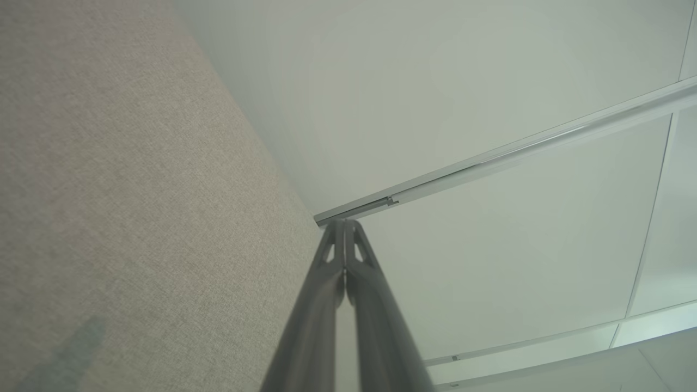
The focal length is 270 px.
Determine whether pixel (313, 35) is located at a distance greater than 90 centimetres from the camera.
No.
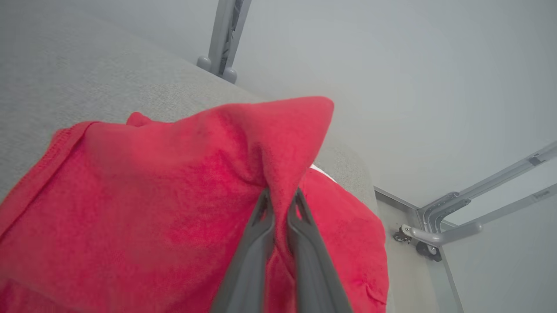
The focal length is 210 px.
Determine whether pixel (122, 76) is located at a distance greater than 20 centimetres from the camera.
Yes.
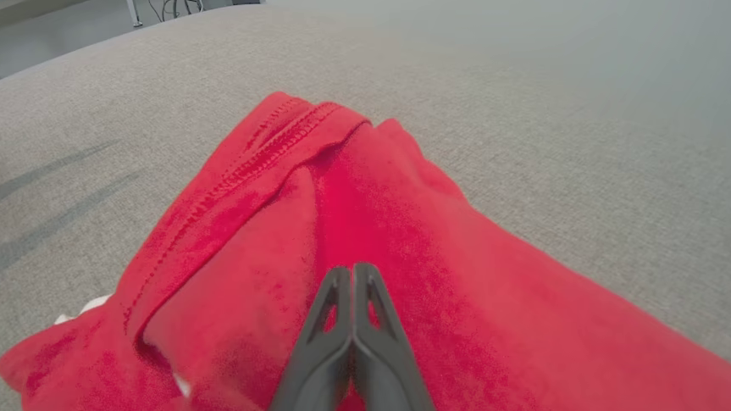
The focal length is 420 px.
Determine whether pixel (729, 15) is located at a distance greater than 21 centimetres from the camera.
Yes.
